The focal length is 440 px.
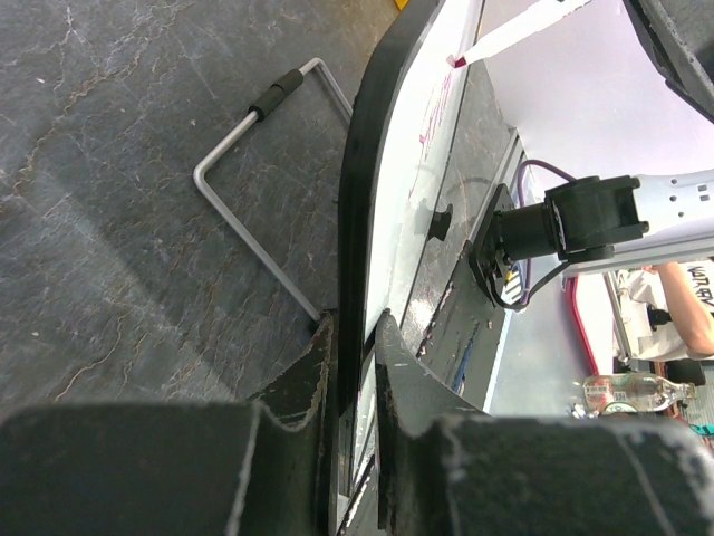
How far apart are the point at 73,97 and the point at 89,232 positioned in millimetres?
53

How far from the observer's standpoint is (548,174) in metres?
0.803

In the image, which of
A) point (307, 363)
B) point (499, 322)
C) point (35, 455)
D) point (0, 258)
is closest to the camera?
point (35, 455)

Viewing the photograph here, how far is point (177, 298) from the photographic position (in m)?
0.188

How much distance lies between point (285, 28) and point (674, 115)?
65.0 cm

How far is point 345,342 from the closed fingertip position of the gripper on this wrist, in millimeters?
42

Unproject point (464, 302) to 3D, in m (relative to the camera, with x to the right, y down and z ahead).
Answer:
(0.101, 0.033, 0.438)

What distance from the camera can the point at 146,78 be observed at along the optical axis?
0.637ft

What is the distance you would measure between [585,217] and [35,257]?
45.8cm

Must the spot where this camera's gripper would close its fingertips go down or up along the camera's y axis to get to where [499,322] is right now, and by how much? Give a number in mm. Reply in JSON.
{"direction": "down", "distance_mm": 42}

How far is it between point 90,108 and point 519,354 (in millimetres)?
510

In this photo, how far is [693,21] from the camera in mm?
170

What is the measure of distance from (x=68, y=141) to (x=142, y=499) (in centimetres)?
17.6

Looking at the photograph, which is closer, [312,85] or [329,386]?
[329,386]

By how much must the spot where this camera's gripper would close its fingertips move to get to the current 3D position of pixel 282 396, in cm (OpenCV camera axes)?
(-1.3, 0.5, -6.5)

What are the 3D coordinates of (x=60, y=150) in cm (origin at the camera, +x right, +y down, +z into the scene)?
(-11.2, -4.4, 16.0)

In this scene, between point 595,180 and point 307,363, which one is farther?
point 595,180

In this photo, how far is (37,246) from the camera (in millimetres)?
149

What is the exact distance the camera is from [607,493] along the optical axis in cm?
3.0

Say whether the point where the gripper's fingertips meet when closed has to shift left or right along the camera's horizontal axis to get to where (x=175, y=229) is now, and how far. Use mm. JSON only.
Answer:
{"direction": "left", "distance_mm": 81}

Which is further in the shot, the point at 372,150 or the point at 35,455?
the point at 372,150

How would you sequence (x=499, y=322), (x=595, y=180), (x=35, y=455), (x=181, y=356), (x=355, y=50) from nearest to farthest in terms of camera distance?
(x=35, y=455), (x=181, y=356), (x=355, y=50), (x=595, y=180), (x=499, y=322)

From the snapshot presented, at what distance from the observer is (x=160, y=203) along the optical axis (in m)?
0.189

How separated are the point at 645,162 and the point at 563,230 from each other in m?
0.386

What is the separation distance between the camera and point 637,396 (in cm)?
74.3

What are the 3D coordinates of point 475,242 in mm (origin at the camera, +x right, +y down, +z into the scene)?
(124, -29, 485)

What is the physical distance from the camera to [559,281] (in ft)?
2.683
